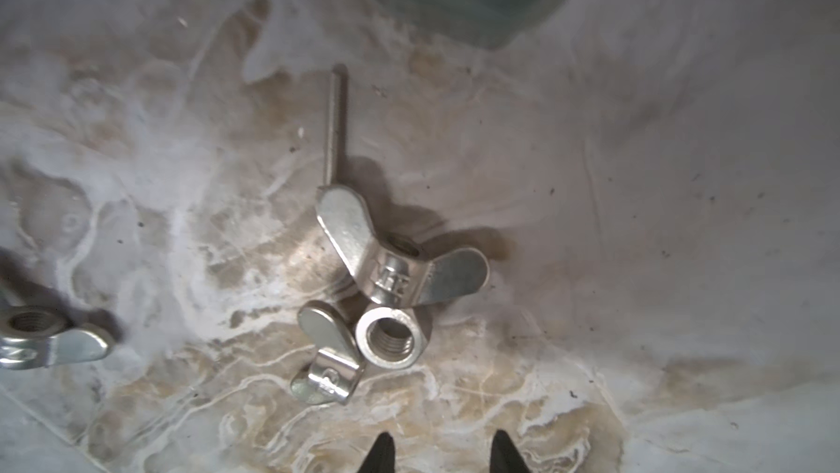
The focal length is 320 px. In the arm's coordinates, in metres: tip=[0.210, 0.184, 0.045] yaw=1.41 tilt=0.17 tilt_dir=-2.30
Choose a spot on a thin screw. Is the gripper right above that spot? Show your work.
Thin screw: at (338, 122)
Spot straight below the gripper: (452, 373)
Gap right in the picture: about -0.034 m
Gap up in the picture: about 0.086 m
Picture right, in the arm's axes = (cos(yaw), sin(yaw)) = (cos(1.41), sin(1.41)) = (0.160, 0.987)
Picture up, in the arm's axes = (-sin(yaw), cos(yaw)) = (-0.987, 0.160)
Move = gap right * picture right + gap up * picture up = -0.034 * (0.160, 0.987) + 0.086 * (-0.987, 0.160) = (-0.090, -0.020) m
Target = tip + move = (0.210, 0.184) + (-0.090, -0.020) = (0.120, 0.164) m
Length of the move = sqrt((-0.090)^2 + (-0.020)^2) = 0.092 m
Lined up (within 0.02 m)? 0.092 >= 0.02, so no
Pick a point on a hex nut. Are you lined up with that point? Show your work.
Hex nut: at (389, 335)
Spot straight below the gripper: (452, 373)
Gap right in the picture: about -0.024 m
Gap up in the picture: about 0.015 m
Picture right, in the arm's axes = (cos(yaw), sin(yaw)) = (cos(1.41), sin(1.41)) = (0.160, 0.987)
Picture up, in the arm's axes = (-sin(yaw), cos(yaw)) = (-0.987, 0.160)
Move = gap right * picture right + gap up * picture up = -0.024 * (0.160, 0.987) + 0.015 * (-0.987, 0.160) = (-0.019, -0.021) m
Target = tip + move = (0.210, 0.184) + (-0.019, -0.021) = (0.191, 0.163) m
Length of the move = sqrt((-0.019)^2 + (-0.021)^2) = 0.028 m
Lined up (within 0.02 m)? 0.028 >= 0.02, so no
